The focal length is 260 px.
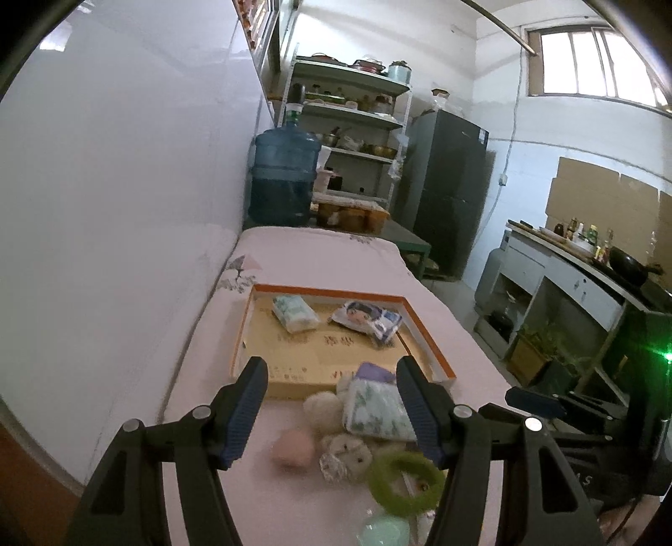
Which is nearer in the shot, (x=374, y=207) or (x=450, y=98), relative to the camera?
(x=374, y=207)

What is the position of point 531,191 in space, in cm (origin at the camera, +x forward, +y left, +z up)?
(147.5, -158.2, 81.0)

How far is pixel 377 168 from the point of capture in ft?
7.098

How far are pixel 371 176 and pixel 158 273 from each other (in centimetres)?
227.1

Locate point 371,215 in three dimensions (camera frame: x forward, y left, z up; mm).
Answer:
(1036, -162, 323)

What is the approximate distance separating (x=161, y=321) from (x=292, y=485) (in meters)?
0.240

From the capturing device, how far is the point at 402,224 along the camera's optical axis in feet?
7.068

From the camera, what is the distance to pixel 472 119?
193.3cm

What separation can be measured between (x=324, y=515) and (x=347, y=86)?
2.584 meters

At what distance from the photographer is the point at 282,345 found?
1.208 ft

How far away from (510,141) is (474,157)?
0.430 metres

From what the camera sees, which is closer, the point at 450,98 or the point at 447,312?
the point at 447,312

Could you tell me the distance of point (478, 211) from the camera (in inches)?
79.55

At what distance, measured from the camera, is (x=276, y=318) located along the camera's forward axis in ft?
1.393

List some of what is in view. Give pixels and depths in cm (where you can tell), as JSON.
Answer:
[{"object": "pink ball", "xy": [293, 450], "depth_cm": 20.1}, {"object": "blue water jug", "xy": [284, 177]}, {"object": "shelf rack", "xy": [357, 126], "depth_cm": 193.2}, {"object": "dark fridge", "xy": [450, 189], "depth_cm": 187.8}, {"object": "floral tissue pack", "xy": [374, 410], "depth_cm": 22.3}, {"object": "orange-rimmed cardboard tray", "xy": [424, 332], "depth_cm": 42.0}]

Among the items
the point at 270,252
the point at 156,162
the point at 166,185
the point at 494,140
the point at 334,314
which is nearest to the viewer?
the point at 156,162

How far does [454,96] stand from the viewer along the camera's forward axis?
1.851 m

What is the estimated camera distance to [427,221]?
1.995 m
